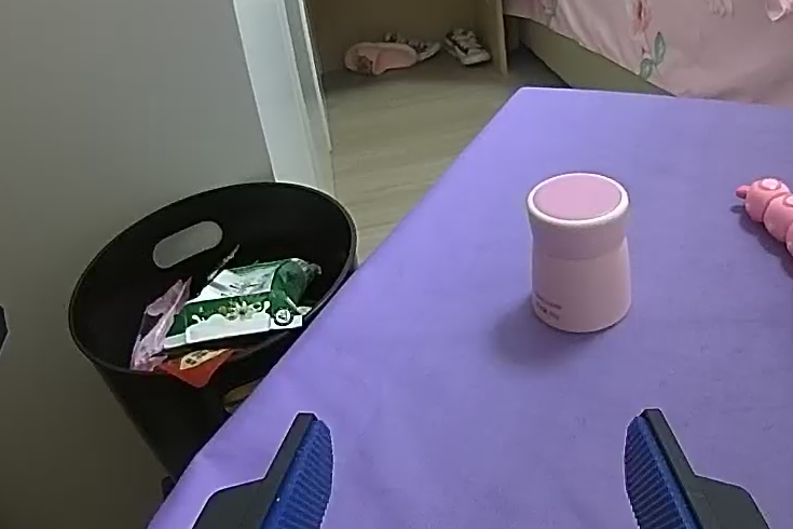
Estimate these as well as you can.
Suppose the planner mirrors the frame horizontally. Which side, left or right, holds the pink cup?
Left.
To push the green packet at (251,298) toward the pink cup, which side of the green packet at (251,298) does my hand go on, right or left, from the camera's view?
Left.
